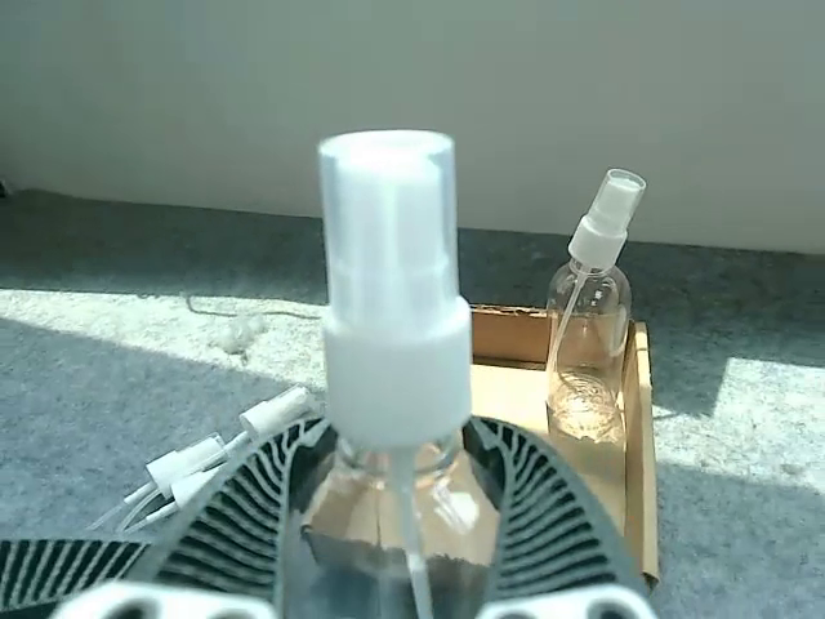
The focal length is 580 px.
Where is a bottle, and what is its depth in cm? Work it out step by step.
Location: (588, 299)
Edge pixels: (551, 328), (626, 333)
Size in pixels = √((626 − 551)² + (333 − 328)²) = 75 px
Actual size ≈ 3.7 cm
Distance = focal length × actual size / size in pixels = 580 × 3.7 / 75 = 28.6 cm
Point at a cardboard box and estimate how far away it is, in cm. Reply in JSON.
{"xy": [511, 335], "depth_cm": 36.1}
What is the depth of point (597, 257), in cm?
26.6
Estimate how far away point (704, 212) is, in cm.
42.4
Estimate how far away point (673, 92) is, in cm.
37.9
